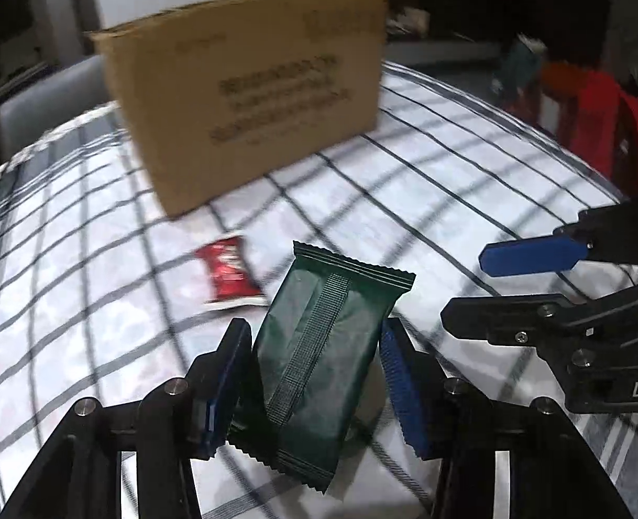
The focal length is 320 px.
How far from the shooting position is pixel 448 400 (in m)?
0.075

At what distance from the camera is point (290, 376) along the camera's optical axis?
0.114m

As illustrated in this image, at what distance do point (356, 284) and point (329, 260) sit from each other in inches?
0.63

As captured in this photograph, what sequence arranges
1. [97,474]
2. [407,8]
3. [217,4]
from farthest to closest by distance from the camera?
[407,8], [217,4], [97,474]

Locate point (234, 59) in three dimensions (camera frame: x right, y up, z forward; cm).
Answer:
(-5.7, 13.4, 18.2)

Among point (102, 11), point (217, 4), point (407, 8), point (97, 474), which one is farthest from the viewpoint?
point (407, 8)

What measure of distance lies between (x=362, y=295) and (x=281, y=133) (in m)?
0.178

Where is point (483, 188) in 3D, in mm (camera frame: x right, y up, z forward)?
(148, 62, 259)

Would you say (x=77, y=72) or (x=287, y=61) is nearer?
(x=287, y=61)

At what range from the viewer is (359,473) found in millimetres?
127

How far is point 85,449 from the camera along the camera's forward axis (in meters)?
0.051

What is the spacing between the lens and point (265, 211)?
24.5 centimetres

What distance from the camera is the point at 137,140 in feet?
0.586

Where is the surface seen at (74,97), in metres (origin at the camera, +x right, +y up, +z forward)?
(-0.507, 0.327, 0.458)

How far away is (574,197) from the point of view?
253mm

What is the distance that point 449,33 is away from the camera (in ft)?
7.674

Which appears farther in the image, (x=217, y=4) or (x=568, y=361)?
(x=217, y=4)

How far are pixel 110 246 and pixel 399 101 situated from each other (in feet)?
1.230

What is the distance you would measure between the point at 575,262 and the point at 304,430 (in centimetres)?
14.4

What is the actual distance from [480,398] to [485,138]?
0.339 m

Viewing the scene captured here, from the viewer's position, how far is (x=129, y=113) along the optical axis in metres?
0.163

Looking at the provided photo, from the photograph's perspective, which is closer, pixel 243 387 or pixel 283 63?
pixel 243 387

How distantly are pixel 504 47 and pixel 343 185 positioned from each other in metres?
3.893
